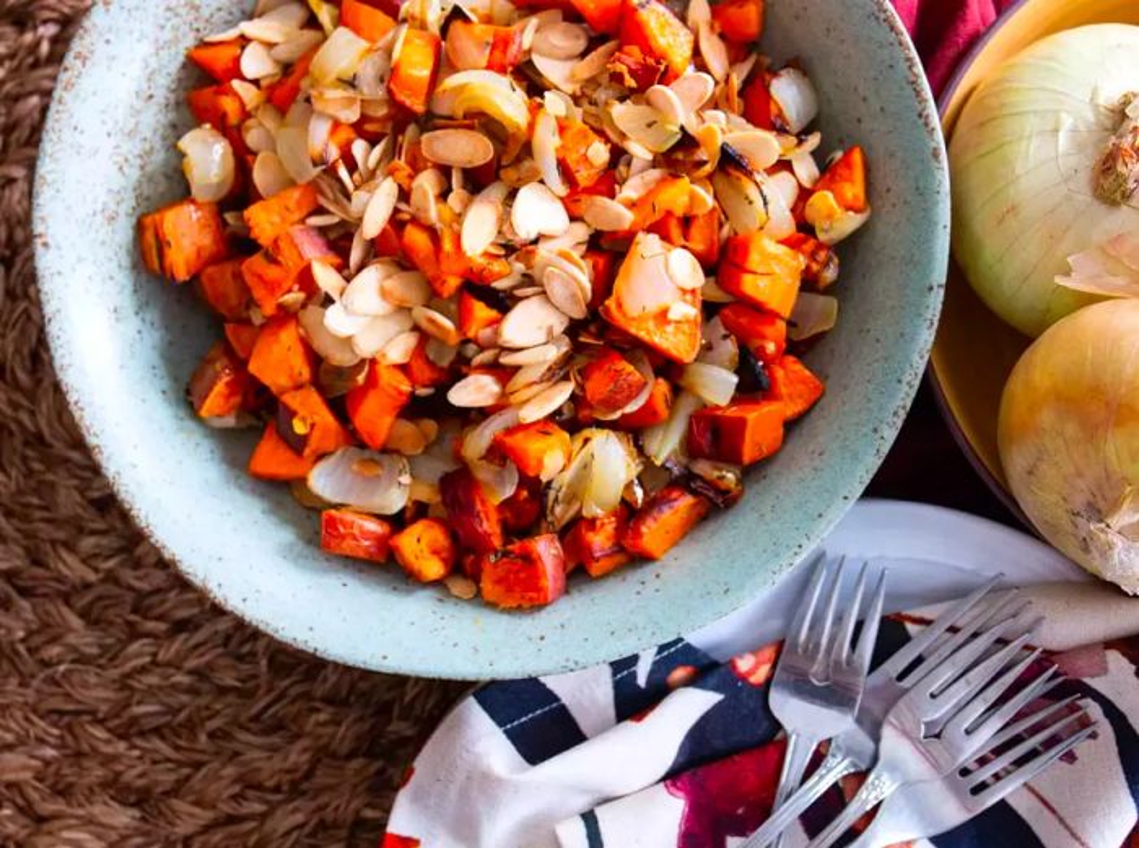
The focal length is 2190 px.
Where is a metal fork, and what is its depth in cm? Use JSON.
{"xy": [820, 668], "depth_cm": 59.9}
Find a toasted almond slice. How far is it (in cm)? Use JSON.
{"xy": [482, 218], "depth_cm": 53.5}
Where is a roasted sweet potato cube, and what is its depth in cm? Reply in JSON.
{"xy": [737, 432], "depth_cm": 54.3}
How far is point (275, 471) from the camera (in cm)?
56.2
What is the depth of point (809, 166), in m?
0.559
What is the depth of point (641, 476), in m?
0.558
